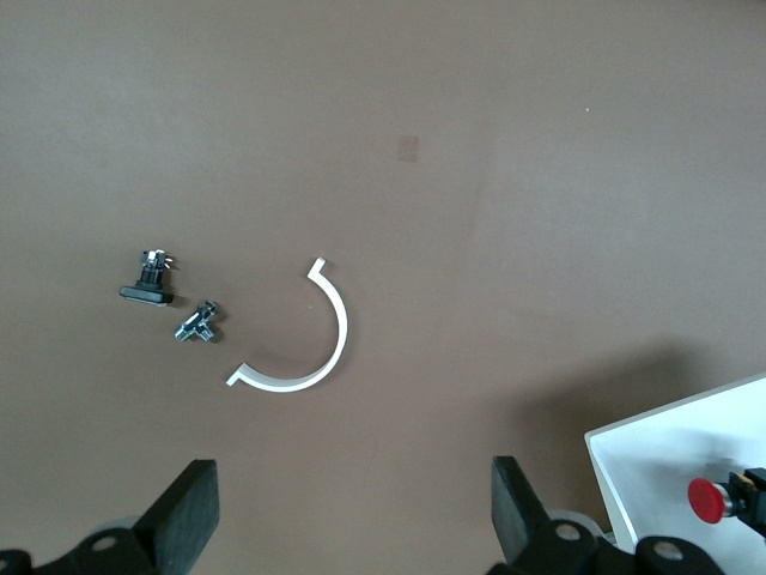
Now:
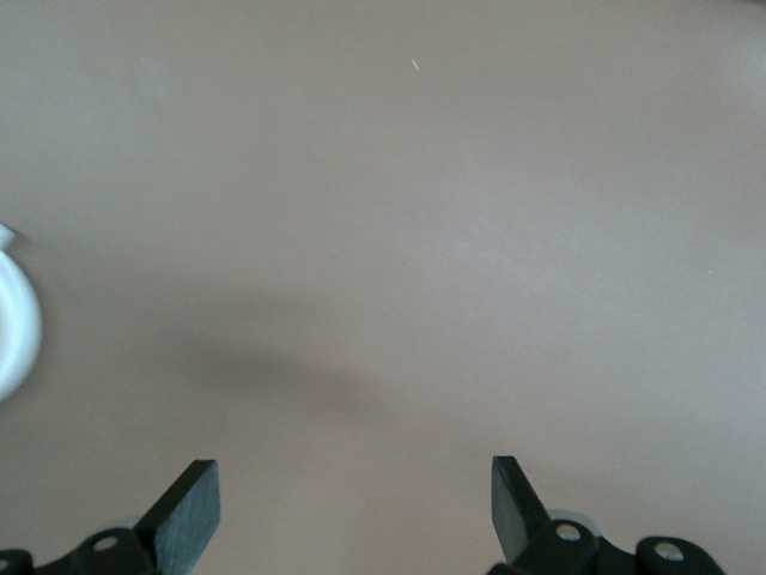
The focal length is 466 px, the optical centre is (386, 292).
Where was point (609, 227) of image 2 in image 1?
[740, 206]
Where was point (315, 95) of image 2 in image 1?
[520, 142]
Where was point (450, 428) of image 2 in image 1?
[631, 362]
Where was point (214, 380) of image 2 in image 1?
[467, 347]
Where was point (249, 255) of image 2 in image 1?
[484, 260]
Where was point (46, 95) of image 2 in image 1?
[341, 170]
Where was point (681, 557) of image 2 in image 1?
on the gripper
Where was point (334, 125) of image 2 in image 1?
[535, 162]
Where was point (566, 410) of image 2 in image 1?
[715, 342]
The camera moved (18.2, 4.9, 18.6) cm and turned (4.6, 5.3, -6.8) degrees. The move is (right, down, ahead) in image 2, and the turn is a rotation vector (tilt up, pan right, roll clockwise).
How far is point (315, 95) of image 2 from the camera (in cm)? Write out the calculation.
Same point in image 1: (520, 142)
Lens distortion: small
With the camera's turn undone = (520, 142) rotated by (-4.6, -5.3, 6.8) degrees = (486, 199)
Disparity in x = 486 - 315 = 171 px
Pixels from centre = 486 - 386 = 100 px
Depth = (focal length × move right - pixels from centre × move ahead) / disparity = (466 × 18.2 - 100 × 18.6) / 171 = (8481.2 - 1860) / 171 = 6621.2 / 171 = 38.7 cm
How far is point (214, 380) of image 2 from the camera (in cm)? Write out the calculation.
Same point in image 1: (467, 347)
Lens distortion: small
With the camera's turn undone = (467, 347) rotated by (-4.6, -5.3, 6.8) degrees = (415, 391)
Disparity in x = 415 - 214 = 201 px
Pixels from centre = 415 - 386 = 29 px
Depth = (focal length × move right - pixels from centre × move ahead) / disparity = (466 × 18.2 - 29 × 18.6) / 201 = (8481.2 - 539.4) / 201 = 7941.8 / 201 = 39.5 cm
